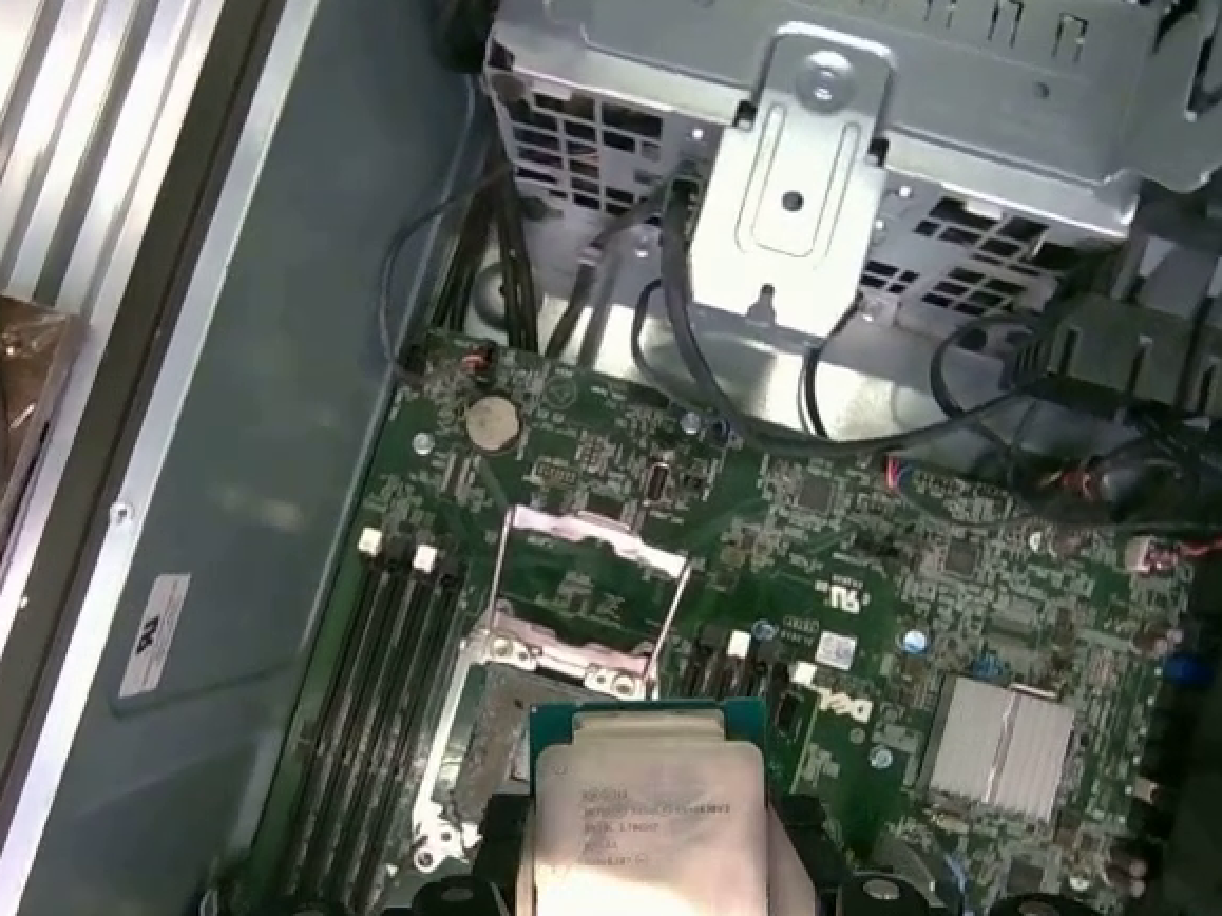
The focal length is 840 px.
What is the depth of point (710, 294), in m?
0.235
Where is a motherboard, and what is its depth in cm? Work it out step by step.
Location: (817, 573)
Edges: (328, 602), (1127, 830)
Apparent span = sqrt((1127 - 328)^2 + (830 - 602)^2) = 831 px
Actual span: about 30.3 cm
Distance from the camera = focal length * actual span / apparent span = 840 * 30.3 / 831 = 30.6 cm
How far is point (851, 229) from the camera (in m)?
0.235
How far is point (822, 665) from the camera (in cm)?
30.6
